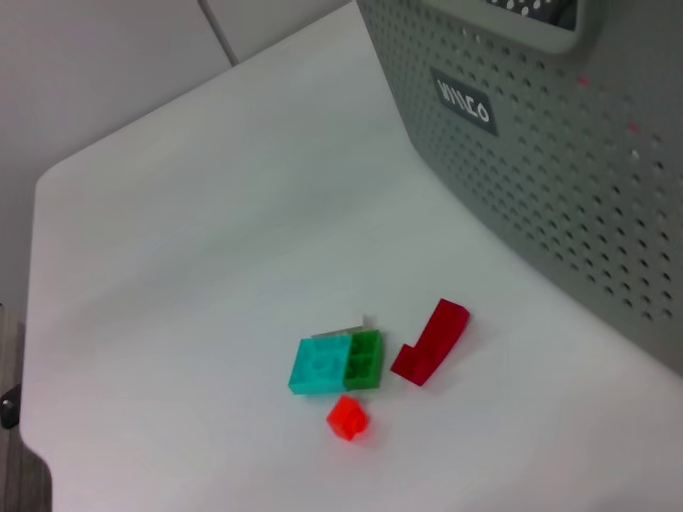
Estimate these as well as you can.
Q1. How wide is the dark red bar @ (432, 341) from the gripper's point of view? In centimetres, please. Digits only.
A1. 1.7

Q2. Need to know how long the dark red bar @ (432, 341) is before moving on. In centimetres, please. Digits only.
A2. 4.8

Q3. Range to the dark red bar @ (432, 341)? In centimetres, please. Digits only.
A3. 32.9

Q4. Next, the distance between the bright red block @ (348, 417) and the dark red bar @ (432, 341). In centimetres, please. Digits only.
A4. 5.7

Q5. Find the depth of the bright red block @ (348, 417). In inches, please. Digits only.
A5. 12.3

